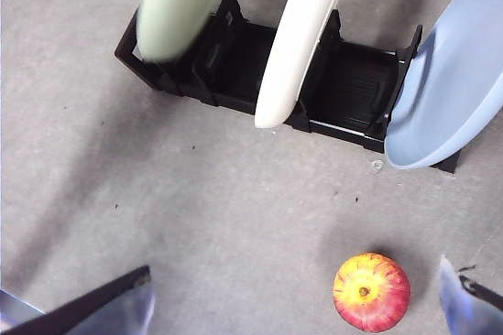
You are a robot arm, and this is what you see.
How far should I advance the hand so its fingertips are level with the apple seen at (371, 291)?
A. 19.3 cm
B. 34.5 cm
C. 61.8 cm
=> A. 19.3 cm
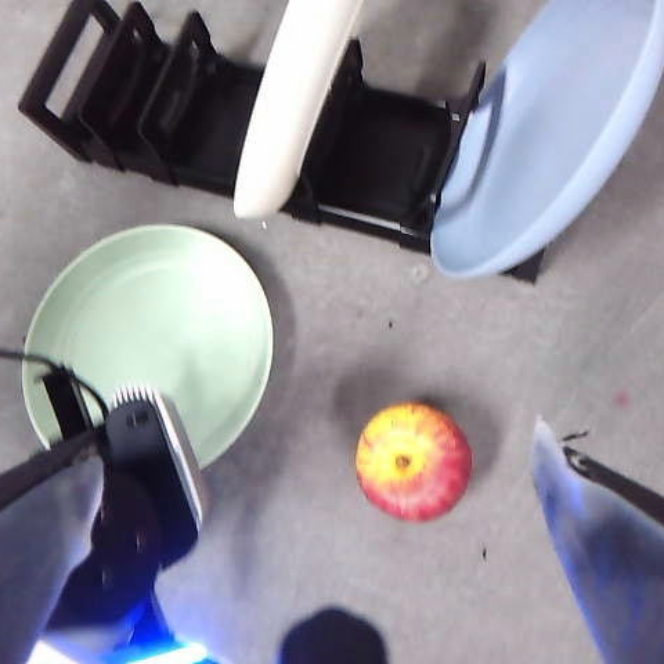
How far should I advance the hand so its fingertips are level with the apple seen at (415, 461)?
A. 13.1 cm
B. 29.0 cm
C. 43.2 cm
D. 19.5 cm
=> D. 19.5 cm
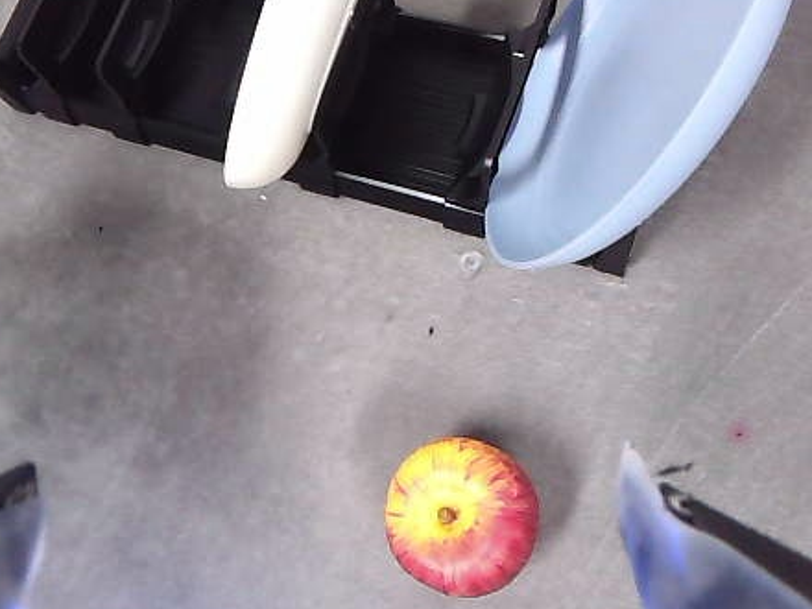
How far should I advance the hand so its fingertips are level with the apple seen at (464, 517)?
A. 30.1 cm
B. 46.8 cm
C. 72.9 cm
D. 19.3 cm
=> D. 19.3 cm
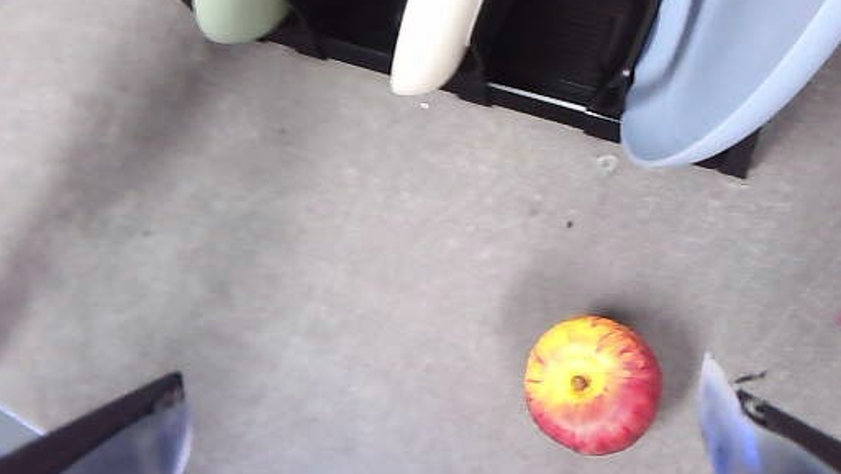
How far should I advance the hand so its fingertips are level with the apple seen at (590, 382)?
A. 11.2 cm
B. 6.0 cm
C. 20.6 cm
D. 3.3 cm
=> C. 20.6 cm
